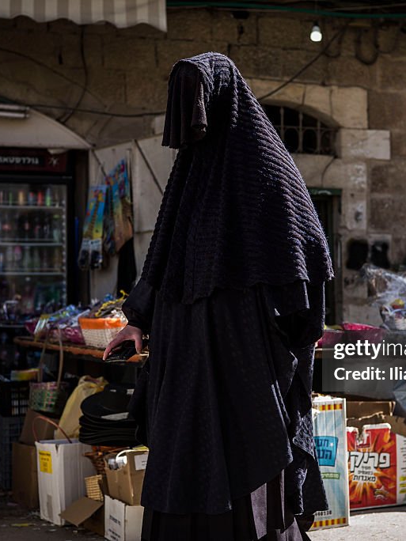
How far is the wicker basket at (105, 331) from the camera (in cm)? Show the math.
Edge pixels: (78, 322), (126, 323)
Physical span ≈ 29.4 cm
Span in pixels = √((126 − 78)² + (323 − 322)²) = 48 px
Focal length ≈ 870 px
Distance from the camera = focal length × physical span ÷ span in pixels = 870 × 29.4 ÷ 48 = 532.9 cm
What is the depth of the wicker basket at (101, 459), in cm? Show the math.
Edge pixels: (97, 473), (123, 447)
Physical span ≈ 20.1 cm
Span in pixels = √((123 − 97)² + (473 − 447)²) = 37 px
Distance from the camera = focal length × physical span ÷ span in pixels = 870 × 20.1 ÷ 37 = 472.6 cm
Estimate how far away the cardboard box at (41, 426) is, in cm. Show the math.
Edge pixels: (24, 419), (59, 430)
Physical span ≈ 22.3 cm
Span in pixels = √((59 − 24)² + (430 − 419)²) = 37 px
Distance from the camera = focal length × physical span ÷ span in pixels = 870 × 22.3 ÷ 37 = 524.4 cm
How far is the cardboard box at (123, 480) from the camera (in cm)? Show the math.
Edge pixels: (131, 448), (131, 506)
Physical span ≈ 29.0 cm
Span in pixels = 506 − 448 = 58 px
Distance from the camera = focal length × physical span ÷ span in pixels = 870 × 29.0 ÷ 58 = 435.0 cm
